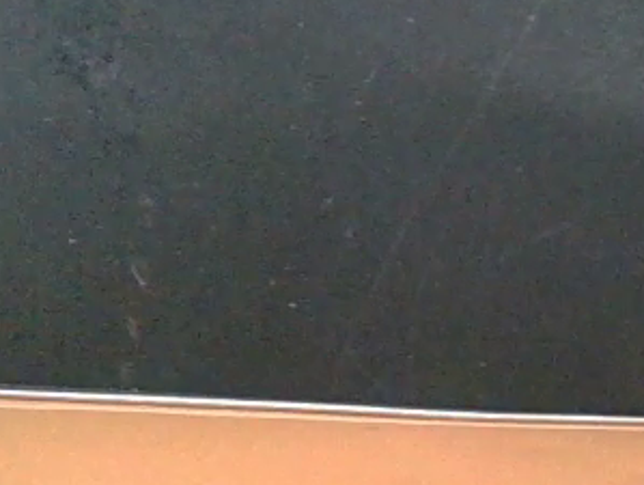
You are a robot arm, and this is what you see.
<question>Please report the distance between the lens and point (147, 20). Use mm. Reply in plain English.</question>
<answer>Around 101 mm.</answer>
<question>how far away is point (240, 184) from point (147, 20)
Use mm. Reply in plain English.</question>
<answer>Roughly 21 mm.</answer>
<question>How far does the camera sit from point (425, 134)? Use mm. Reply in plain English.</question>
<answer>Looks like 104 mm.</answer>
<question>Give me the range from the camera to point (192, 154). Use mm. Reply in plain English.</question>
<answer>102 mm or so.</answer>
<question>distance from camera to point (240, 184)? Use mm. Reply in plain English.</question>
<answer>I'd estimate 103 mm.</answer>
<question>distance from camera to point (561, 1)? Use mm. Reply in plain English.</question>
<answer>Approximately 105 mm.</answer>
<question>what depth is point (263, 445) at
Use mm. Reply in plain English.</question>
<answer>89 mm or so.</answer>
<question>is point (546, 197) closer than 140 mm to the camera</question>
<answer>Yes</answer>
